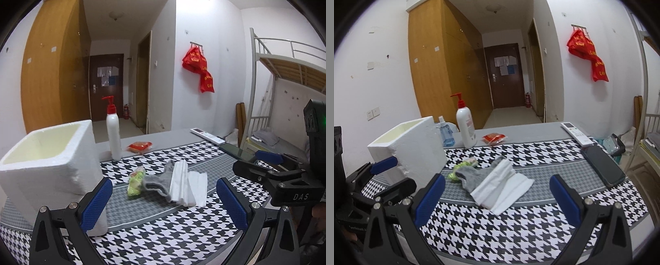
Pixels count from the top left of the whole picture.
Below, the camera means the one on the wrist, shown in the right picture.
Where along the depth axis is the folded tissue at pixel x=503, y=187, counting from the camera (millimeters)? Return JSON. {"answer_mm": 263}
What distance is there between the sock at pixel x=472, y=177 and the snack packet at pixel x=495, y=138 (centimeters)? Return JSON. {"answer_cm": 19.5}
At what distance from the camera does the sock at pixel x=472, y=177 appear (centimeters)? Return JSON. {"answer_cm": 27.5}
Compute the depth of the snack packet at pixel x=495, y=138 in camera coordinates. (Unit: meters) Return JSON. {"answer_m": 0.440}
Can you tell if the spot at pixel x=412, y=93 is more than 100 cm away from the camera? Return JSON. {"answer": true}
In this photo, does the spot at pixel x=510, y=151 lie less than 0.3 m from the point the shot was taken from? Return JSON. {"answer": false}
